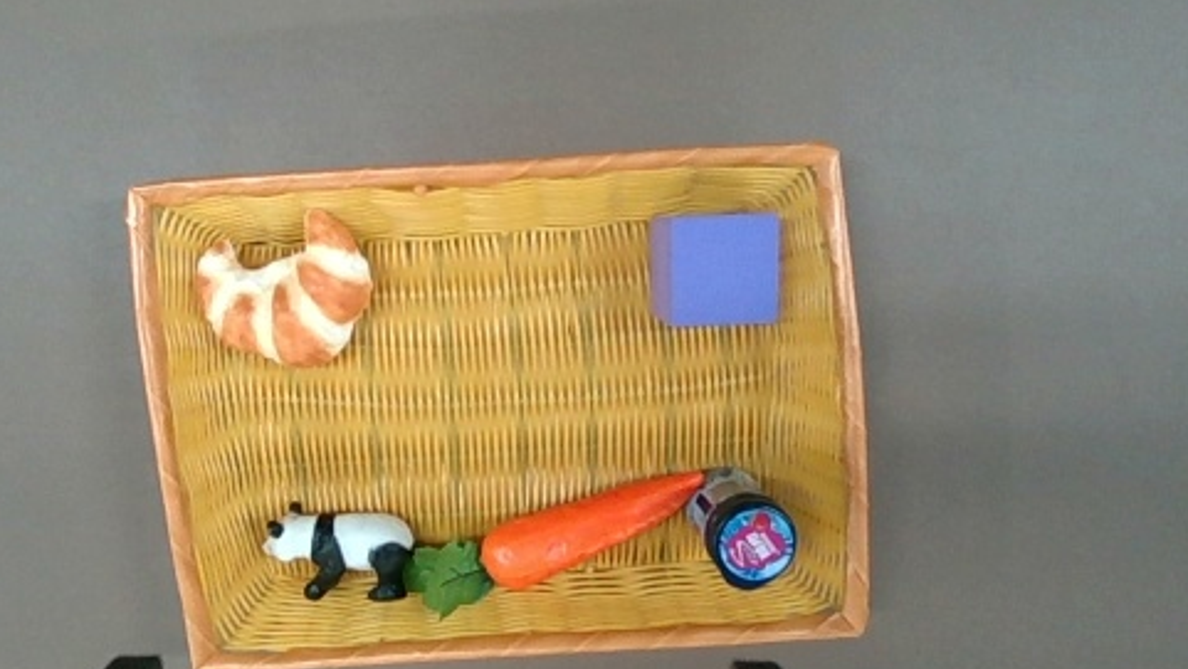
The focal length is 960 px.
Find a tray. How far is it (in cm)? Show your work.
Pixel: (502, 176)
Endpoints: (152, 433), (862, 388)
Span in the image = sqrt((862 - 152)^2 + (433 - 388)^2) = 711 px
Actual span ≈ 39.9 cm
Depth = focal length * actual span / span in the image = 960 * 39.9 / 711 = 53.9 cm
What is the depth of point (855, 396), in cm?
53.5
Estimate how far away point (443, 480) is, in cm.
60.3
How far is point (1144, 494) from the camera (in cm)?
61.4
